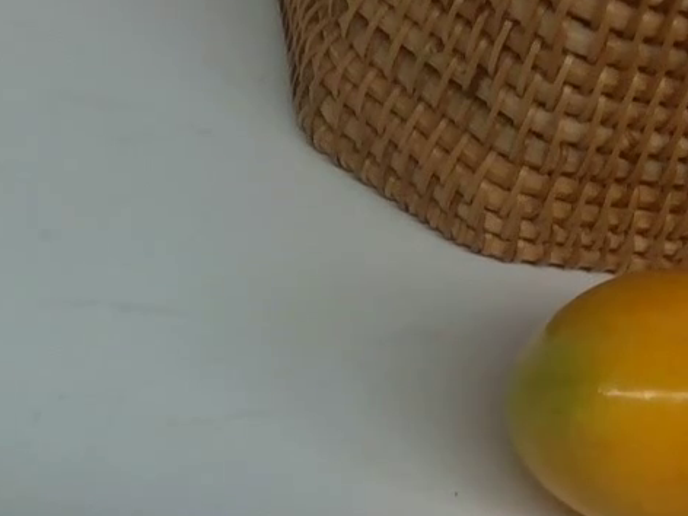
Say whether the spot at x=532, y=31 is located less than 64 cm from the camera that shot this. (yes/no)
yes
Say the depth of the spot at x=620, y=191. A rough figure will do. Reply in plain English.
The spot at x=620, y=191 sits about 33 cm away.
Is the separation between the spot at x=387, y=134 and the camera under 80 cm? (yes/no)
yes
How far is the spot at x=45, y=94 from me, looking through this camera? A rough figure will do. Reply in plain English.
The depth is 33 cm.
